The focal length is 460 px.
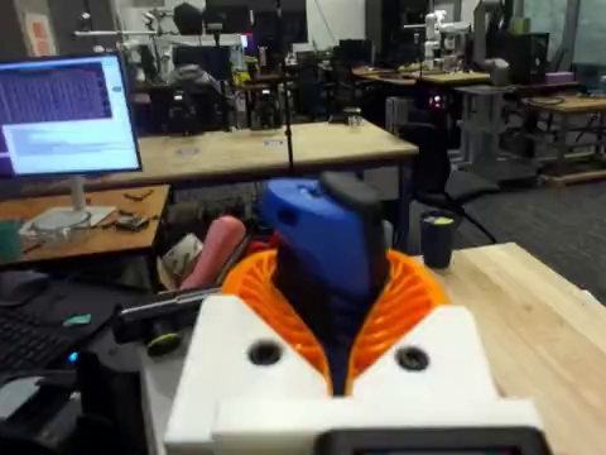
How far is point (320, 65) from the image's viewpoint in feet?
17.97

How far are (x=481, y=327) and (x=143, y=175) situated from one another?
185.5 centimetres

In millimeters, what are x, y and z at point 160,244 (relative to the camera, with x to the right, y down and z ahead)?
(-485, 58, 1615)

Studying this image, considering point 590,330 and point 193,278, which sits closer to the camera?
point 590,330

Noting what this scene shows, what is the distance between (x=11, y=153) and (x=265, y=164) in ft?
3.44

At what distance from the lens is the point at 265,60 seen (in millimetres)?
5379

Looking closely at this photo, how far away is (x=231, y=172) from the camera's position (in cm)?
225.4

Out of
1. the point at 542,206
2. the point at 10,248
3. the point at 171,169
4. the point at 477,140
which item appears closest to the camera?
the point at 10,248

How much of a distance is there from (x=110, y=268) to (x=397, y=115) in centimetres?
342.8

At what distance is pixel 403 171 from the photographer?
2346mm

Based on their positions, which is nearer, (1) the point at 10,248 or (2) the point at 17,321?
(2) the point at 17,321

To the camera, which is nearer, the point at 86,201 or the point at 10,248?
the point at 10,248

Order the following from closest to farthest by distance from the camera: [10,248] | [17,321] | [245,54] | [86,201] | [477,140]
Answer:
[17,321], [10,248], [86,201], [477,140], [245,54]

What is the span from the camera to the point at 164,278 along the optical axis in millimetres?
1205

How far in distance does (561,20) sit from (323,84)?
260.2cm

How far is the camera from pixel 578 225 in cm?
310.8

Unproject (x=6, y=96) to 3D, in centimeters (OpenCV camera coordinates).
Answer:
(-94.3, -41.8, 152.0)

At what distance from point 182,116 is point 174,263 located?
202.0cm

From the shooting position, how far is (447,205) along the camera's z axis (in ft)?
8.88

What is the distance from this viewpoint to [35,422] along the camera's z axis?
0.35 m

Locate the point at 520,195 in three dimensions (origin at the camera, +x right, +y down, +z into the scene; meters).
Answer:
(1.795, -0.266, 3.712)

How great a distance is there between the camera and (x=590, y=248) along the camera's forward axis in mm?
2809

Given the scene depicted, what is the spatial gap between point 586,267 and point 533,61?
214.7 cm
